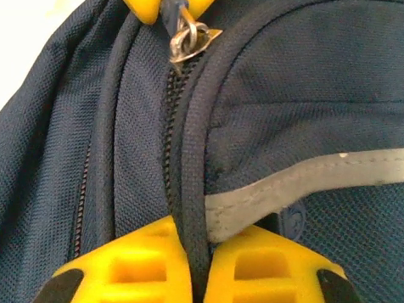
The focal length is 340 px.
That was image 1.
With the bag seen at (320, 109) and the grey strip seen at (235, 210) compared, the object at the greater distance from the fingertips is the bag.
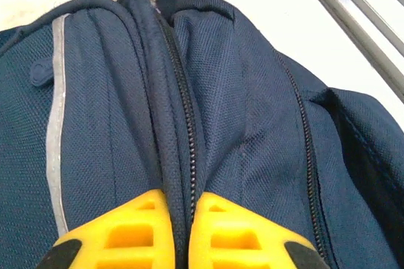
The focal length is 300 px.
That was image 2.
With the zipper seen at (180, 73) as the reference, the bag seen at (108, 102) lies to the left in the picture.
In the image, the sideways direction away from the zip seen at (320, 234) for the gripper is left.
